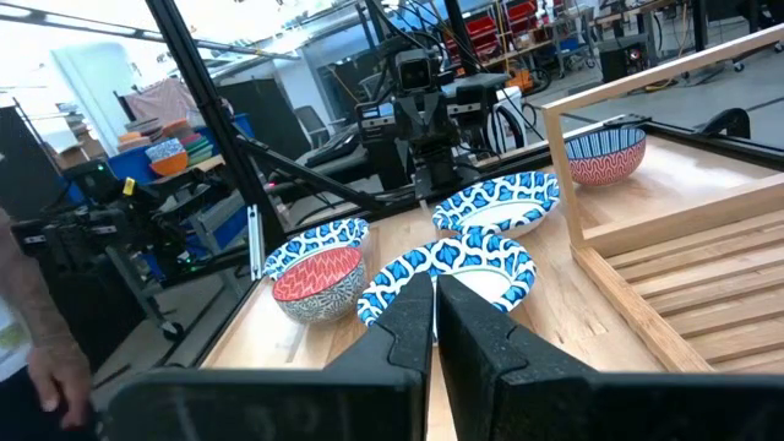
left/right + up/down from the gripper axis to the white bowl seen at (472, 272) 2.8 inches to the right and 6.2 inches down
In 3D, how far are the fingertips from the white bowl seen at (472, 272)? ~14.1 inches
